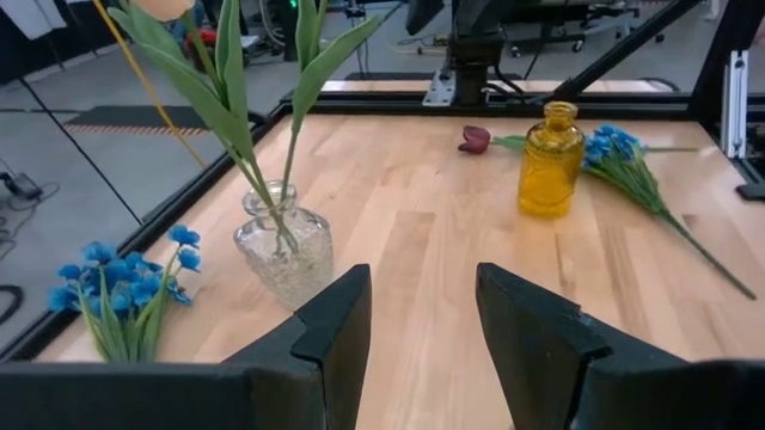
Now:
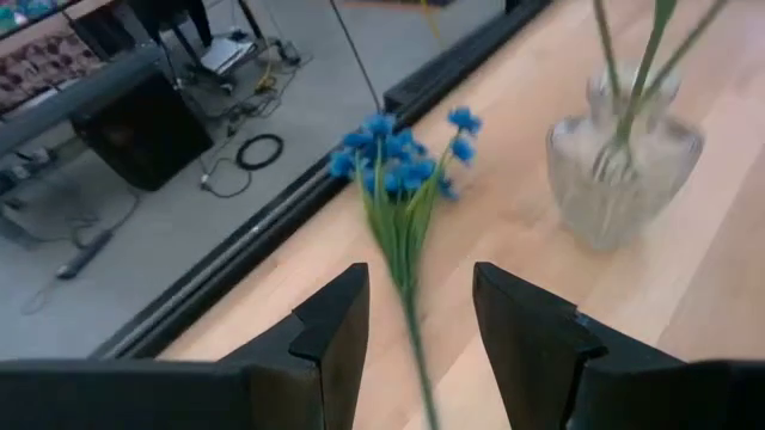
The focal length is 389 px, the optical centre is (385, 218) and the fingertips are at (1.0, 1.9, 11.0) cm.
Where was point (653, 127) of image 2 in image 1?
[294, 218]
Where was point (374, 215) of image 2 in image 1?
[103, 338]
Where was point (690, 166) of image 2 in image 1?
[328, 237]
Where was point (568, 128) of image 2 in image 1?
[244, 230]
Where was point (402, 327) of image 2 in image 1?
out of view
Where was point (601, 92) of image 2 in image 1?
[256, 203]
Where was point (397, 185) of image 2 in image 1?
[128, 304]
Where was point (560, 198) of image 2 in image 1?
[265, 282]
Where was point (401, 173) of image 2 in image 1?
[130, 292]
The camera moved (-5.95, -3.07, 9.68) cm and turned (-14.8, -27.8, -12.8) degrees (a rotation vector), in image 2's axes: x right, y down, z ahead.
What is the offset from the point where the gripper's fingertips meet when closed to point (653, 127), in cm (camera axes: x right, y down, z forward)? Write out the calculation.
In image 1: (294, 218)
Lens distortion: small
Without the rotation = (294, 218) rotated by (14.8, 27.8, 12.8) degrees = (501, 114)
Disparity in x = 501 - 653 = -152 px
Pixels from centre = 501 - 385 = 116 px
Depth = (focal length * move right - pixels from centre * move ahead) / disparity = (389 * (-5.95) - 116 * 9.68) / (-152) = (-2314.55 - 1122.88) / (-152) = -3437.43 / (-152) = 22.6 cm
Right of the camera ≈ 15.8 cm
Down from the camera ≈ -5.4 cm
From the fingertips = (right, down, depth) - fingertips = (15.8, -5.4, 22.6) - (1.0, 1.9, 11.0) = (14.8, -7.3, 11.6) cm
If I closed now, would that point be between the fingertips? no
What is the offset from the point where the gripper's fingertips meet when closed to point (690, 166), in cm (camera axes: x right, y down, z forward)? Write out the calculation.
In image 1: (328, 237)
Lens distortion: small
Without the rotation = (328, 237) rotated by (14.8, 27.8, 12.8) degrees = (532, 141)
Disparity in x = 532 - 690 = -158 px
Pixels from centre = 532 - 385 = 147 px
Depth = (focal length * move right - pixels from centre * move ahead) / disparity = (389 * (-5.95) - 147 * 9.68) / (-158) = (-2314.55 - 1422.96) / (-158) = -3737.51 / (-158) = 23.7 cm
Right of the camera ≈ 18.9 cm
Down from the camera ≈ -3.2 cm
From the fingertips = (right, down, depth) - fingertips = (18.9, -3.2, 23.7) - (1.0, 1.9, 11.0) = (17.9, -5.1, 12.7) cm
If I closed now, would that point be between the fingertips? no
